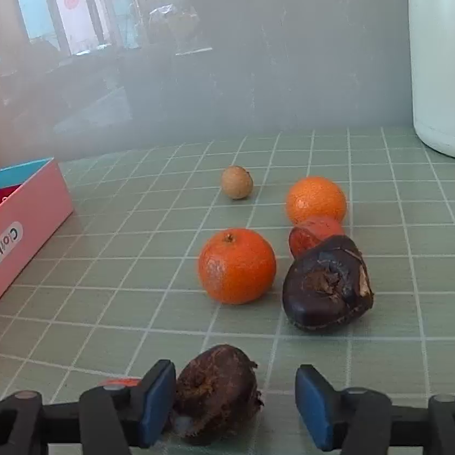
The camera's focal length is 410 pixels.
**Question:** The small beige fruit at [238, 186] is the goal; which way does the dark fruit at [325, 291] move relative to the camera: farther or closer?
**Answer:** Farther.

**Question:** Looking through the camera, how would the small red fruit at [313, 230] have to move, left/right, up/down and forward/back, to end up at the small beige fruit at [238, 186]? In centimeters, please.
**Answer:** 4.1 centimeters to the left, 4.5 centimeters up, 9.1 centimeters forward.

**Question:** Horizontal direction for moving the dark fruit at [325, 291] to the small beige fruit at [238, 186]? (left/right)
**Answer:** Left.

**Question:** Down or up in the picture: which way must the small beige fruit at [238, 186] go to end up at the dark fruit at [325, 291]?
**Answer:** Down.

**Question:** Given a maximum jaw aperture of 3 centimeters, is the dark fruit at [325, 291] too wide to be grasped between the jaws? Reply YES or NO.
**Answer:** YES.

